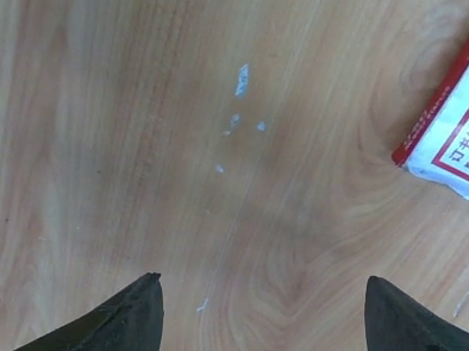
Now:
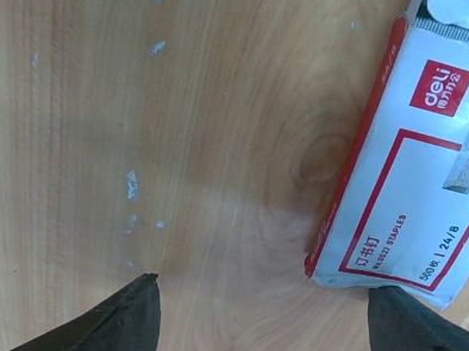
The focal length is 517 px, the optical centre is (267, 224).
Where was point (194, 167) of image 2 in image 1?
[309, 64]
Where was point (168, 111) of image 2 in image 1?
[296, 1]
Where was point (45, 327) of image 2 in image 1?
[116, 240]
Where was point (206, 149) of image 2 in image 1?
[324, 45]
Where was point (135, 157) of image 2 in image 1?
[252, 49]
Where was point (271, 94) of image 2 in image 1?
out of view
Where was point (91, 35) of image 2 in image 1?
out of view
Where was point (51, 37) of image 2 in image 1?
out of view
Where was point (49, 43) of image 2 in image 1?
out of view
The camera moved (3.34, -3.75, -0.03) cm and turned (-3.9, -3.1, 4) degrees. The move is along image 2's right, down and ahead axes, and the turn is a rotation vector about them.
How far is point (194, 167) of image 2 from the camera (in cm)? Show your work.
In image 1: (309, 64)
Lens distortion: small
With the camera's turn undone = (309, 64) rotated by (3.9, 3.1, -4) degrees = (326, 20)
Disparity in y = 20 - 167 = -147 px
Pixels from centre = 20 - 224 = -204 px
Depth = (focal length * move down - pixels from centre * move ahead) / disparity = (517 * (-3.75) - (-204) * (-0.03)) / (-147) = (-1938.75 - 6.12) / (-147) = -1944.87 / (-147) = 13.2 cm
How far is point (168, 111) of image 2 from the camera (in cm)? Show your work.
In image 1: (296, 1)
Lens distortion: small
With the camera's turn undone = (296, 1) rotated by (3.9, 3.1, -4) degrees = (308, -46)
Disparity in y = -46 - 111 = -157 px
Pixels from centre = -46 - 224 = -270 px
Depth = (focal length * move down - pixels from centre * move ahead) / disparity = (517 * (-3.75) - (-270) * (-0.03)) / (-157) = (-1938.75 - 8.1) / (-157) = -1946.85 / (-157) = 12.4 cm
